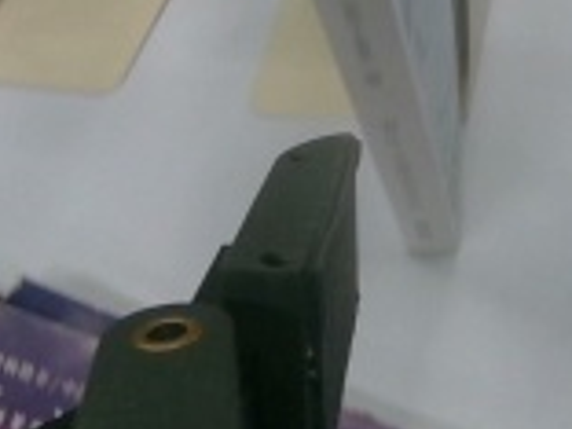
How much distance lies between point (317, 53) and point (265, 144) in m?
0.044

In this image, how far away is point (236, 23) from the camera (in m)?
0.330

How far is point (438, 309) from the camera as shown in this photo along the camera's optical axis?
24.0 cm

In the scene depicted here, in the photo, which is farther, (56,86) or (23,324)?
(56,86)

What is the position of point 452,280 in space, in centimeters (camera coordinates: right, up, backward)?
(5.2, -2.0, -24.3)

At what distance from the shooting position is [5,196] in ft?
1.050

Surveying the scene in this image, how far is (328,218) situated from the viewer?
0.268 feet

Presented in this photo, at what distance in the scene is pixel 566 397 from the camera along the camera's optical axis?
21.5cm

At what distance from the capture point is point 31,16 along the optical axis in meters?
0.370

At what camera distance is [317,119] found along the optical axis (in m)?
0.291

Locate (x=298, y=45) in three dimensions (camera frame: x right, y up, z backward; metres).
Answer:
(0.006, 0.066, -0.312)

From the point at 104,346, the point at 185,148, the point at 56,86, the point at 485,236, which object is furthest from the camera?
the point at 56,86

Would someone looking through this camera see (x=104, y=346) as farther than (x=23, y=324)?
No

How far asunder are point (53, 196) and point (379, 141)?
15.7 centimetres

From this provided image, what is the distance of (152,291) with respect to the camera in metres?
0.277

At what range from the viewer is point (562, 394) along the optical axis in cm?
21.6

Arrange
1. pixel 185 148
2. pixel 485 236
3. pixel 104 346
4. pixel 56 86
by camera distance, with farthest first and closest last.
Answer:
pixel 56 86 → pixel 185 148 → pixel 485 236 → pixel 104 346

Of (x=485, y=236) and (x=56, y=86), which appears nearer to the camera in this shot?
(x=485, y=236)

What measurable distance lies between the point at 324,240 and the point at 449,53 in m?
0.162

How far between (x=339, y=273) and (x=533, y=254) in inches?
6.69

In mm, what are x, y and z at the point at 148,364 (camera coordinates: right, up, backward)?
(-10, -12, -67)

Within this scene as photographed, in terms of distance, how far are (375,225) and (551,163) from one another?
6.1 centimetres

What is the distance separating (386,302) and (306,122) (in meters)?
0.079
